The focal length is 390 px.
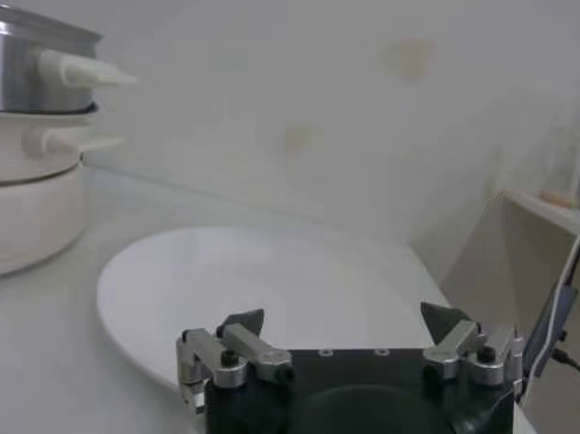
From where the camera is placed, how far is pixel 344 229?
0.736m

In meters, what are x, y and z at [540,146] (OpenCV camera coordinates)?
(0.468, -0.132, 0.685)

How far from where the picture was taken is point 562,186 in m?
0.633

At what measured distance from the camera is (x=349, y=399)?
13.0cm

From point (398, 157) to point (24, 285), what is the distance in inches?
22.61

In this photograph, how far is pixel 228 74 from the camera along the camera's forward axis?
2.197 ft

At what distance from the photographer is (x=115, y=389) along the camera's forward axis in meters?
0.279

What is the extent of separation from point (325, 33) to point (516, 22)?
326mm

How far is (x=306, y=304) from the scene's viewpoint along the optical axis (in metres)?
0.434

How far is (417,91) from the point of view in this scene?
664 millimetres

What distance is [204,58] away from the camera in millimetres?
668

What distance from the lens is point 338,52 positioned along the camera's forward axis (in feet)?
2.138

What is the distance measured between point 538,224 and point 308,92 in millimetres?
513

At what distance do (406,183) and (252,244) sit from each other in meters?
0.345

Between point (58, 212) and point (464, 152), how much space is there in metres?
0.632

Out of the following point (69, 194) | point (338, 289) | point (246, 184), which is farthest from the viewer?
point (246, 184)

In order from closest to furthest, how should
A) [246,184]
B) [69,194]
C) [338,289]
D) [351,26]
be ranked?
[69,194]
[338,289]
[351,26]
[246,184]

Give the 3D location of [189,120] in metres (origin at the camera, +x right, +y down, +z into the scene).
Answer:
(-0.171, -0.166, 0.693)

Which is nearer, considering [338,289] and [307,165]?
[338,289]

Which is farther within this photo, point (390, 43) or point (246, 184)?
point (246, 184)

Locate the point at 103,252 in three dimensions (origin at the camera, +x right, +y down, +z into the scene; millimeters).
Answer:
(-206, 40, 451)

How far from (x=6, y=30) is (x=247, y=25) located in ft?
1.351

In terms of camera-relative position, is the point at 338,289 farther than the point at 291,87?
No
